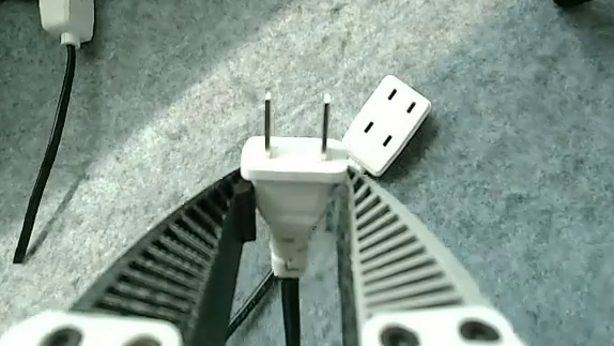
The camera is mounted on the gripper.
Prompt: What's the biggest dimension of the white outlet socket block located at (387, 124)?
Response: 4.9 centimeters.

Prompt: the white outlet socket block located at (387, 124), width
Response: 3.0 centimeters.

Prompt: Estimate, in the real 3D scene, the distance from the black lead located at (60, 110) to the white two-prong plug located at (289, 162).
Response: 21.4 centimeters.

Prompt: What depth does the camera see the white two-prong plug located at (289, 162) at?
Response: 11.4 centimeters.

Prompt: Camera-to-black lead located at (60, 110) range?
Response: 28.1 centimeters.

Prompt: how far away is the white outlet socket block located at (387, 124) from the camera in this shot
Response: 25.4 centimeters.

